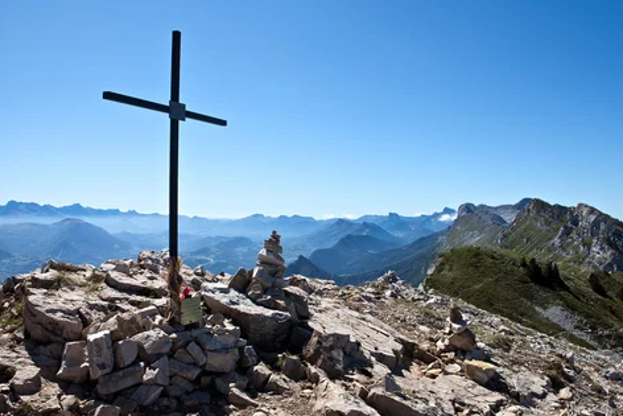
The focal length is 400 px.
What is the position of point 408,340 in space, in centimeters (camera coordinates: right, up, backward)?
(443, -604, -1805)

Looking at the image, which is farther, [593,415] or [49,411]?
[593,415]

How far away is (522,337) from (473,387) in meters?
15.6

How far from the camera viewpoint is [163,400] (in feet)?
33.3

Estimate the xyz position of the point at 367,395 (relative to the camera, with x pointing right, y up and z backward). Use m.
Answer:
(1.54, -5.12, -10.86)

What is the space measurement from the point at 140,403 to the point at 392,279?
1161 inches

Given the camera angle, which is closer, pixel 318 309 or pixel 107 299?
pixel 107 299

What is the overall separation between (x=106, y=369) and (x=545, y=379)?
1859cm

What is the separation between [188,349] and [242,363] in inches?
66.1

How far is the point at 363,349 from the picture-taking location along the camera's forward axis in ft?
49.7

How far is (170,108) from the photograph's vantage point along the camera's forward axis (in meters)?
13.4

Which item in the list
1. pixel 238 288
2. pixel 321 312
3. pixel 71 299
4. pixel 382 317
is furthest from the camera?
pixel 382 317

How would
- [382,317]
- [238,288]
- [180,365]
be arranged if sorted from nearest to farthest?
[180,365] < [238,288] < [382,317]

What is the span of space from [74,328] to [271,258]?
718 cm

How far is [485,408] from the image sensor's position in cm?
1317

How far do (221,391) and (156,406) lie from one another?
1625mm

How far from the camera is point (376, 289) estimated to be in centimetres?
3049

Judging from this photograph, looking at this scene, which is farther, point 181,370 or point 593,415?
point 593,415

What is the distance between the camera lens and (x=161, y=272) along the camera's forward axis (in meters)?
17.8

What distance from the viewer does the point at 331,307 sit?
67.3 ft

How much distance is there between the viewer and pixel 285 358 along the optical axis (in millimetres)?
12777

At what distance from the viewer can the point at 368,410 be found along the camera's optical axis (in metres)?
9.74

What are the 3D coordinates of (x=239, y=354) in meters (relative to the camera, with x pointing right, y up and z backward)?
(-2.12, -4.42, -12.20)
